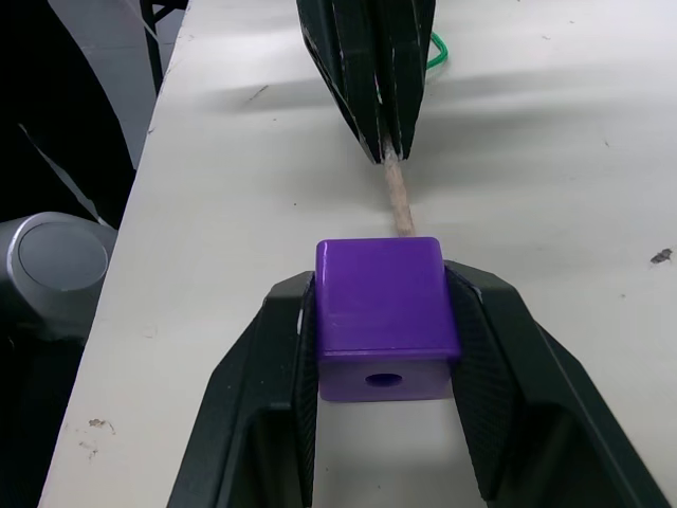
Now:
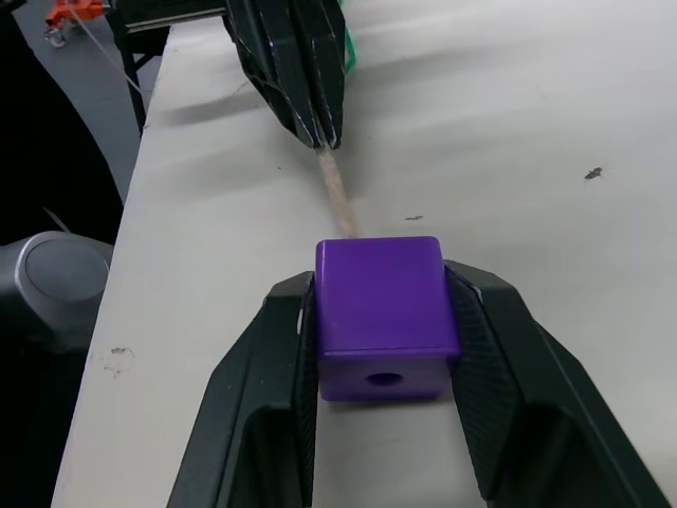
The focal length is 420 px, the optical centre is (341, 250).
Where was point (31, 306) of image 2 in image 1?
[22, 294]
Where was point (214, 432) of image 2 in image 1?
on the gripper
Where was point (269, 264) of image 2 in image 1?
hidden
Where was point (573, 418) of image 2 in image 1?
on the gripper
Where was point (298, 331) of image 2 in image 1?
on the gripper
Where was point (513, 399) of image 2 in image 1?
on the gripper
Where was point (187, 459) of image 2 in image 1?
on the gripper
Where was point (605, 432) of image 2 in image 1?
on the gripper
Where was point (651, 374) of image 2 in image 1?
out of view
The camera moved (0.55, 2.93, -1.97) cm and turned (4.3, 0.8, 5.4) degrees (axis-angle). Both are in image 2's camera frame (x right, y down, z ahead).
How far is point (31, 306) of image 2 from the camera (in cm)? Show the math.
Match in image 1: (22, 294)
Lens distortion: small
Corrected for the turn = (22, 294) rotated by (-4.3, -0.8, -5.4) degrees = (15, 358)
Disparity in y = 358 - 306 = 52 px
Pixels from centre = 358 - 250 = 108 px
Depth = (focal length · move down - pixels from centre · move ahead) / disparity = (420 · 2.93 - 108 · (-1.97)) / 52 = (1230.6 - (-212.76)) / 52 = 1443.36 / 52 = 27.8 cm
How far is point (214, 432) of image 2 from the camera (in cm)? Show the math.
Match in image 1: it moves with the camera, so can't triangulate
Depth by eye ≈ 5.7 cm
